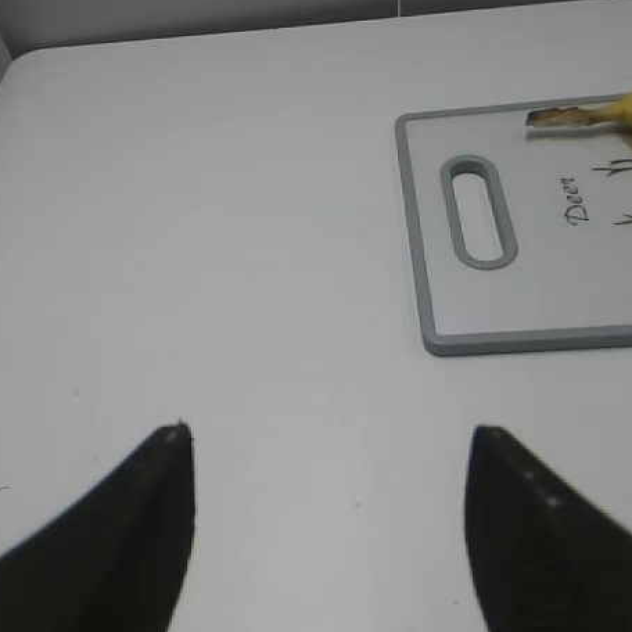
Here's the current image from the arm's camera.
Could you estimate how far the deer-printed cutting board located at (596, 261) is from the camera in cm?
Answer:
42.7 cm
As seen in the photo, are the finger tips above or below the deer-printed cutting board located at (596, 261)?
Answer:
below
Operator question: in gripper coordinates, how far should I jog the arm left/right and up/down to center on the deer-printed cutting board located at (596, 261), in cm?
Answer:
17.2 cm right and 5.7 cm down
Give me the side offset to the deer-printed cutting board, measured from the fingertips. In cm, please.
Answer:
17.2 cm right
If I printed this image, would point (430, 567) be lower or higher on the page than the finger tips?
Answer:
lower
